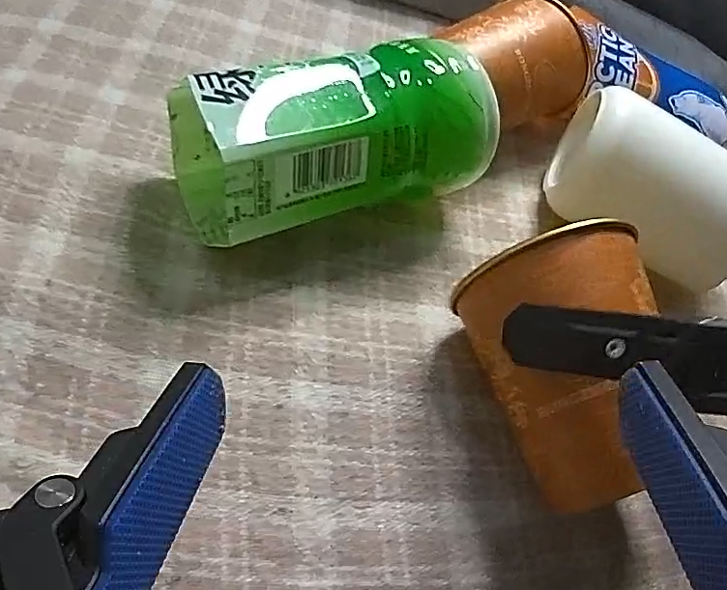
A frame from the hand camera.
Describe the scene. Several containers lie on a pale plaid fabric surface, including a translucent green bottle, brownish-orange paper cups, a white container and a blue and orange item with a polar bear on it. Black and blue gripper fingers reach in from the bottom corners, and another black piece extends in from the right.
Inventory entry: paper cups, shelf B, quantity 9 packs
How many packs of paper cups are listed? The entry lists 9 packs of paper cups.
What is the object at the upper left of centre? A green plastic bottle.
Identify the one closer to the camera: the green bottle at [330, 139] or point [481, 129]. the green bottle at [330, 139]
i need the depth for point [32, 374] around 0.162 metres
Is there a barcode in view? Yes, there is a barcode on a label.
Next: the orange cup at [567, 371] or point [450, 213], which is closer to the camera? the orange cup at [567, 371]
